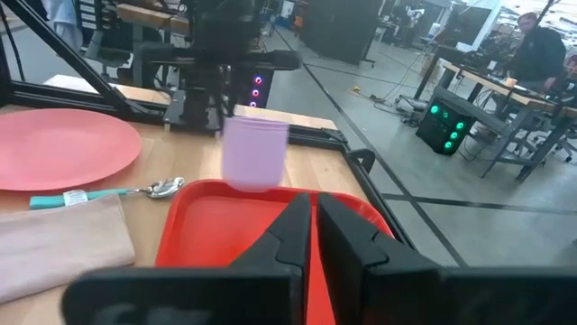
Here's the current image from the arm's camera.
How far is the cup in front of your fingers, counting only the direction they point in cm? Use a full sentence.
Looking down the gripper's axis, the fingertips are behind the cup by 24.7 cm.
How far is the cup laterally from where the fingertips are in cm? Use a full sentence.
The left/right gap between the gripper fingers and the cup measures 5.2 cm left.
